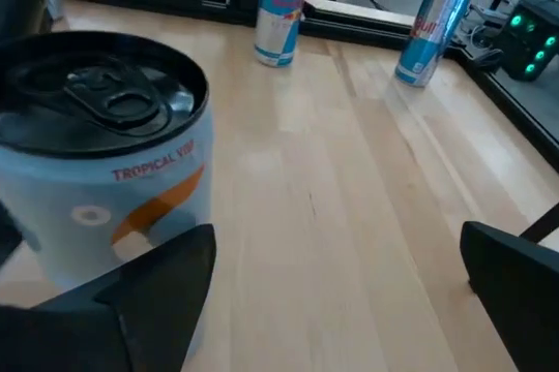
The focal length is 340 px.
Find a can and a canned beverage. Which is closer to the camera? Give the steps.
Can: at (272, 41), depth ≈ 40.6 cm
Canned beverage: at (92, 130), depth ≈ 8.0 cm
Compare the depths: 8.0 < 40.6
Closer to the camera: canned beverage
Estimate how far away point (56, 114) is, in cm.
8.0
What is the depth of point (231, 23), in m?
0.495
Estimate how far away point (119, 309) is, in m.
0.062
